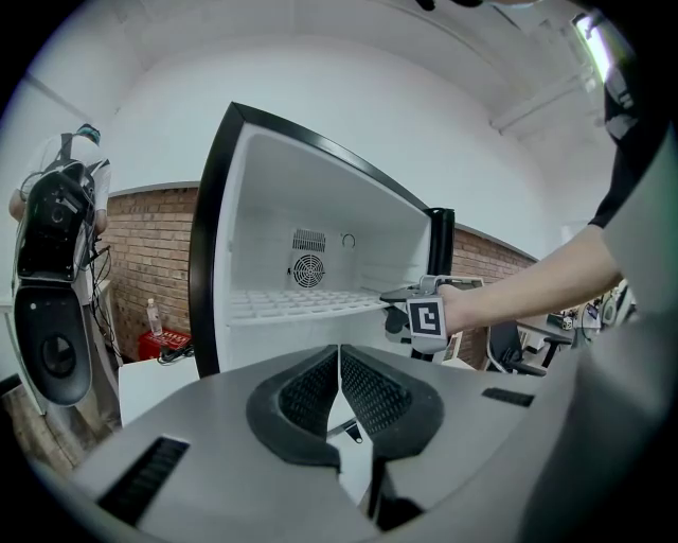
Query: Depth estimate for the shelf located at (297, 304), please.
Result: about 0.246 metres
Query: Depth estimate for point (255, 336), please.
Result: about 0.330 metres
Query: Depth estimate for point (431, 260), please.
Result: about 0.330 metres
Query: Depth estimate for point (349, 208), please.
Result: about 0.309 metres
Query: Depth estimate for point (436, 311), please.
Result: about 0.172 metres
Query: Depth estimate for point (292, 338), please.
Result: about 0.381 metres
